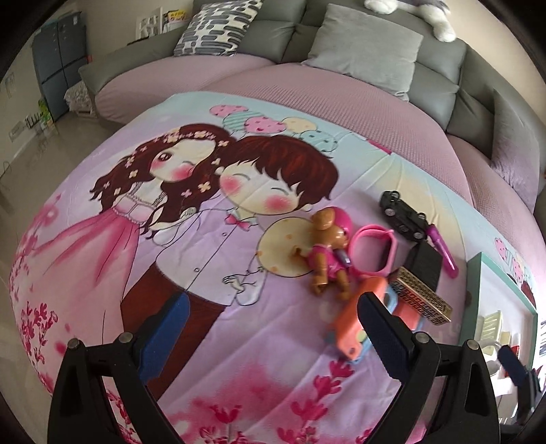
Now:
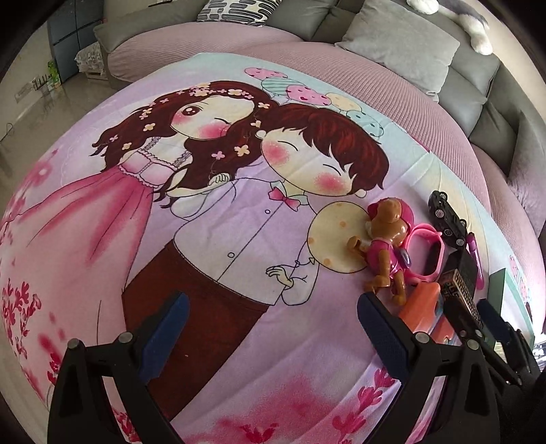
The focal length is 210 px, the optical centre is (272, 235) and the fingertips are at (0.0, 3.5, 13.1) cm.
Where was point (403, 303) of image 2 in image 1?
[348, 298]
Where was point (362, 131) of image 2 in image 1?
[313, 150]
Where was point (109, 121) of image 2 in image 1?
[101, 169]
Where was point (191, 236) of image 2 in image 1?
[168, 258]
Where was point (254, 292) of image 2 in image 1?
[214, 296]
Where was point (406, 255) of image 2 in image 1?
[345, 255]
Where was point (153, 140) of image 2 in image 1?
[137, 185]
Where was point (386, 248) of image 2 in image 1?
[322, 252]
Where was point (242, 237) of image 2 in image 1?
[205, 255]
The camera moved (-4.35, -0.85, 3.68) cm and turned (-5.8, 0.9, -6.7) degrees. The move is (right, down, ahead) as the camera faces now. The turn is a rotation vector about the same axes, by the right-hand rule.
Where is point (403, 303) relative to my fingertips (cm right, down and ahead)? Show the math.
Same point in image 1: (348, 298)
Lens distortion: too large to triangulate
Estimated depth ≈ 12.8 cm
Right of the camera ≈ 9.8 cm
Down from the camera ≈ 5.0 cm
Offset = (right, down, depth) - fingertips = (9.8, 5.0, 12.8) - (0.0, 3.5, 13.1) = (9.8, 1.5, -0.3) cm
Between the fingers? no
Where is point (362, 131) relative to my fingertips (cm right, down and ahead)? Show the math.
Same point in image 1: (313, 150)
Lens distortion: too large to triangulate
Estimated depth ≈ 22.0 cm
Right of the camera ≈ 11.2 cm
Down from the camera ≈ -12.9 cm
Offset = (right, down, depth) - fingertips = (11.2, -12.9, 22.0) - (0.0, 3.5, 13.1) = (11.2, -16.4, 8.9) cm
Between the fingers? no
